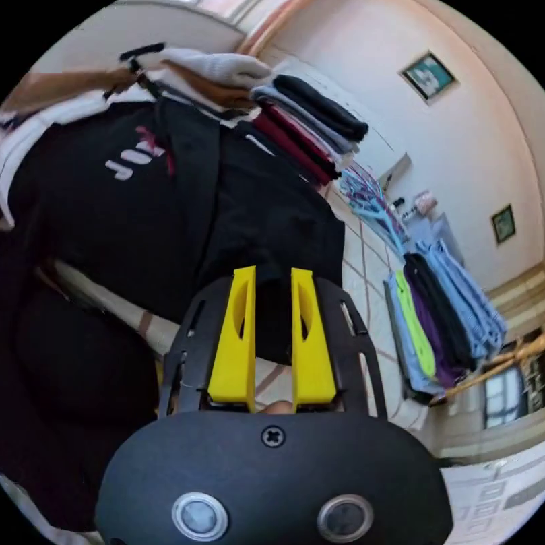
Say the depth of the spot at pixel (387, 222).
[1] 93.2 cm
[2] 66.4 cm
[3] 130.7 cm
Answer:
[1]
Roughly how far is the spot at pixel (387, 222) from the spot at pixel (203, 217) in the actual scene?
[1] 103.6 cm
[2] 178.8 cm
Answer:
[1]
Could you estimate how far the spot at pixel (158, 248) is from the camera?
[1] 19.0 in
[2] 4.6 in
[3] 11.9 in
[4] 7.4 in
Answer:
[4]
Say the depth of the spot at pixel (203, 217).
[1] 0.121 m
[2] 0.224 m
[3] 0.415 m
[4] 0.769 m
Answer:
[2]
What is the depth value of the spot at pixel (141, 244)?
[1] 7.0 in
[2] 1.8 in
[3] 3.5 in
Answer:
[1]
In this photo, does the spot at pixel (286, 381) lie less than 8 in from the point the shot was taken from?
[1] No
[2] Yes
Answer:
[1]
